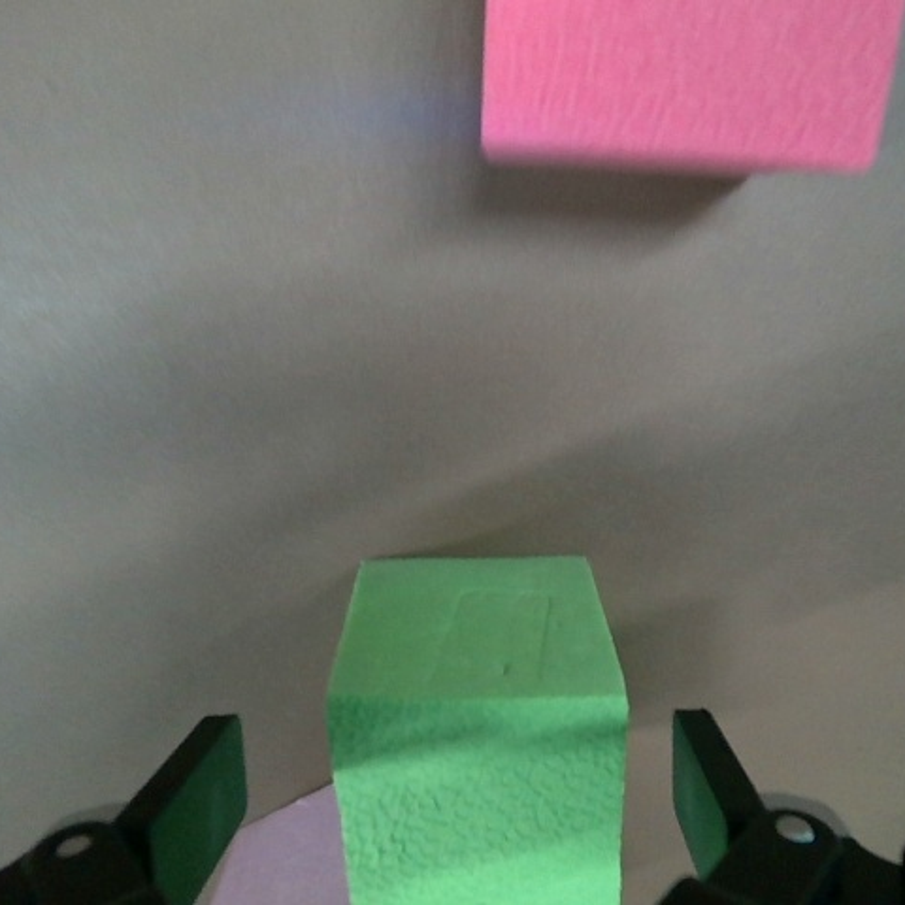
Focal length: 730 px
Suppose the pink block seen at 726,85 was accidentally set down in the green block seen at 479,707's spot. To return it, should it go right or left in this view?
right

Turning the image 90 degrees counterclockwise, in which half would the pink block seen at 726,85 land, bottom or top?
top

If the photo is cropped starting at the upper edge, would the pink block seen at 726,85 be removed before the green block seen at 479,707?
yes

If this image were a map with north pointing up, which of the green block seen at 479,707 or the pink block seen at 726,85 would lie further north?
the pink block

